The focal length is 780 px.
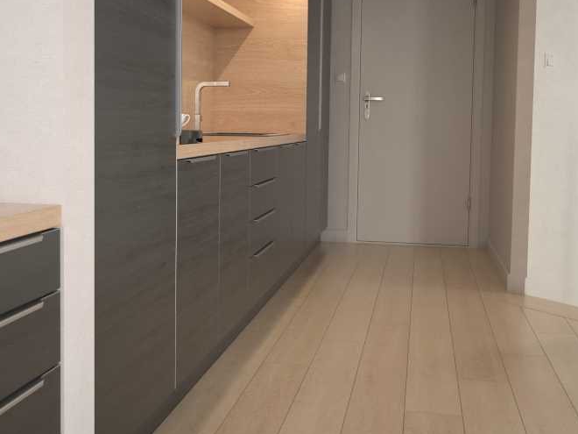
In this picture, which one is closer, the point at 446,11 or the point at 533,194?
the point at 533,194

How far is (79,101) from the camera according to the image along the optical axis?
1592 mm

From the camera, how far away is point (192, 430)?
2351mm

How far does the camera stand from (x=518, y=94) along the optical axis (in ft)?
14.1

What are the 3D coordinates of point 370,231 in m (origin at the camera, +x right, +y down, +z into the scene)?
(0.63, 0.10, 6.05)

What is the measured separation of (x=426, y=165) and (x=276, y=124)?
1.56 metres

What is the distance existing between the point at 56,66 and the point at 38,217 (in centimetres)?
31

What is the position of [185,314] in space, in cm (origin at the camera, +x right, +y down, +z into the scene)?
(-32, 30, 242)

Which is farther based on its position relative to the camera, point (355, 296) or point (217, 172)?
point (355, 296)

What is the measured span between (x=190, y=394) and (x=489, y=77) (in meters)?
3.96

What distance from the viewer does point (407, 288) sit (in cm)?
443

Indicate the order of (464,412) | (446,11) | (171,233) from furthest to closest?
(446,11)
(464,412)
(171,233)

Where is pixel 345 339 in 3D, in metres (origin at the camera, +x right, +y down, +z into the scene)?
(0.24, 0.52, 3.37)

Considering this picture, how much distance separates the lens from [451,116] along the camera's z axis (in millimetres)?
5852

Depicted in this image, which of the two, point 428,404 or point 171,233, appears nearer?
point 171,233

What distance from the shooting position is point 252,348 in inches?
126

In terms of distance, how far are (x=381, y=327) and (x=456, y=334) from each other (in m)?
0.33

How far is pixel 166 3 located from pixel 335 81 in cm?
393

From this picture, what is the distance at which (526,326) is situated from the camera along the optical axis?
3.68 m

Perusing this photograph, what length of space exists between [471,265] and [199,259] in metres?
3.06

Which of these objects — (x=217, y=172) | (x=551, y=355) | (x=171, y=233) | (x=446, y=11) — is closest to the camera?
(x=171, y=233)

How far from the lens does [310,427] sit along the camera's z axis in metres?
2.40

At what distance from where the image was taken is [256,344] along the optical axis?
10.7 ft
